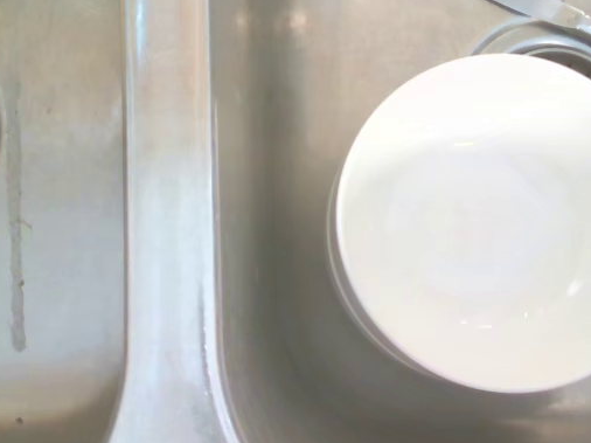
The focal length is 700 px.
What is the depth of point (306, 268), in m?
0.404
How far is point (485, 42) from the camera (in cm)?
42.3
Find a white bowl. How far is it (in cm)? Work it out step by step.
Location: (496, 225)
Edge pixels: (494, 54), (494, 392)
Size in the image = 392 - 54 = 338 px
Real size: about 13.8 cm
Distance = focal length * real size / size in the image = 700 * 13.8 / 338 = 28.6 cm
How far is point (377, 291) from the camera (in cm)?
29.5
